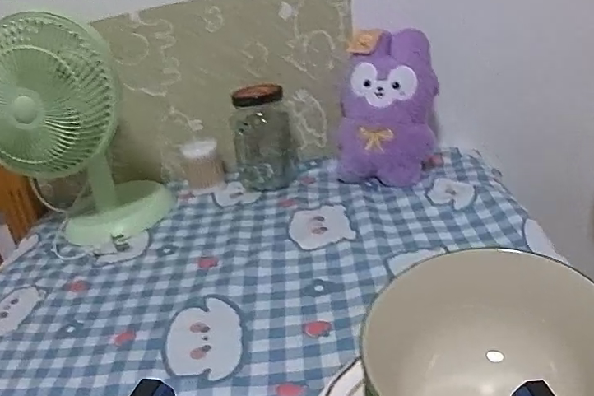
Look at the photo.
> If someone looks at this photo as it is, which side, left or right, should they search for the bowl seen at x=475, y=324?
right
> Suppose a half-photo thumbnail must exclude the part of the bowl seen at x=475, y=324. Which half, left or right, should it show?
left
